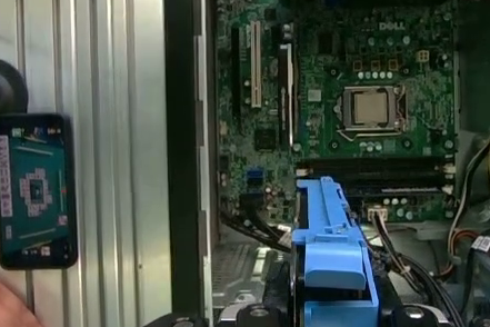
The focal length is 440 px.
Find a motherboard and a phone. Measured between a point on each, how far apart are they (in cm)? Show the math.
Motherboard: at (331, 91), depth ≈ 45.5 cm
Phone: at (36, 202), depth ≈ 46.0 cm
Offset in the image plane ≈ 33.3 cm
Depth offset = 46.0 − 45.5 = 0.5 cm
Straight-line distance = √(offset in the image plane² + depth offset²) = √(33.3² + 0.5²) = 33.3 cm
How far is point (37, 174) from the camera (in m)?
0.459
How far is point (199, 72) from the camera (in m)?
0.302
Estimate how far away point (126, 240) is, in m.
0.473
